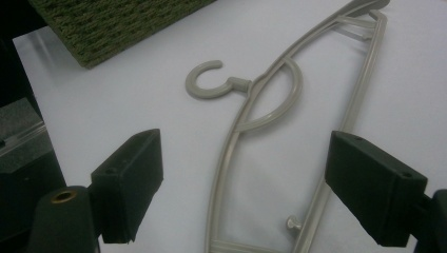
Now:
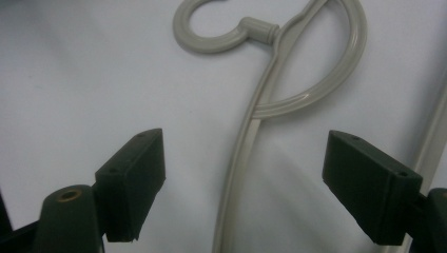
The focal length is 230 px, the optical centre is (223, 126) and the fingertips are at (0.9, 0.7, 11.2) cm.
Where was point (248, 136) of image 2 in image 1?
[231, 143]
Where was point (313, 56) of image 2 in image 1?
[273, 97]
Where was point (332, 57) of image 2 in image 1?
[285, 98]
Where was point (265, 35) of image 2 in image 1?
[242, 86]
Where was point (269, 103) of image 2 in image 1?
[245, 123]
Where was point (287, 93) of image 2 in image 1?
[257, 118]
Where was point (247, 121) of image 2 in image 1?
[230, 133]
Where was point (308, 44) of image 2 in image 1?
[270, 91]
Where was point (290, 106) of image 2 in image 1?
[259, 123]
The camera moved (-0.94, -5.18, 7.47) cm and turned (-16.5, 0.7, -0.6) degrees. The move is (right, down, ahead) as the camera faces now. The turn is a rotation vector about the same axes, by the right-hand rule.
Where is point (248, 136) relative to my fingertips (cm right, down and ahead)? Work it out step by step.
In image 1: (231, 143)
Lens distortion: small
Without the rotation = (231, 143) rotated by (16.5, -0.7, 0.6) degrees = (228, 76)
Parallax in y = 76 − 136 = -60 px
Pixels from centre = 76 − 126 = -50 px
Depth = (focal length × move down − pixels from centre × move ahead) / parallax = (230 × (-5.18) − (-50) × 7.47) / (-60) = (-1191.4 − (-373.5)) / (-60) = -817.9 / (-60) = 13.6 cm
Right of the camera = (x − centre x) × depth / focal length = (248 − 223) × 13.6 / 230 = 1.5 cm
Down from the camera = (y − centre y) × depth / focal length = (136 − 126) × 13.6 / 230 = 0.6 cm
From the fingertips = (right, down, depth) − fingertips = (1.5, 0.6, 13.6) − (0.9, 0.7, 11.2) = (0.6, -0.1, 2.4) cm
Between the fingers? no
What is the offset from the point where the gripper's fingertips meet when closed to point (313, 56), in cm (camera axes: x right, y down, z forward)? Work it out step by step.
In image 1: (273, 97)
Lens distortion: small
Without the rotation = (273, 97) rotated by (16.5, -0.7, 0.6) degrees = (275, 26)
Parallax in x = 275 − 313 = -38 px
Pixels from centre = 275 − 223 = 52 px
Depth = (focal length × move right − pixels from centre × move ahead) / parallax = (230 × (-0.94) − 52 × 7.47) / (-38) = (-216.2 − 388.44) / (-38) = -604.64 / (-38) = 15.9 cm
Right of the camera = (x − centre x) × depth / focal length = (313 − 223) × 15.9 / 230 = 6.2 cm
Down from the camera = (y − centre y) × depth / focal length = (56 − 126) × 15.9 / 230 = -4.8 cm
From the fingertips = (right, down, depth) − fingertips = (6.2, -4.8, 15.9) − (0.9, 0.7, 11.2) = (5.3, -5.5, 4.7) cm
Between the fingers? no
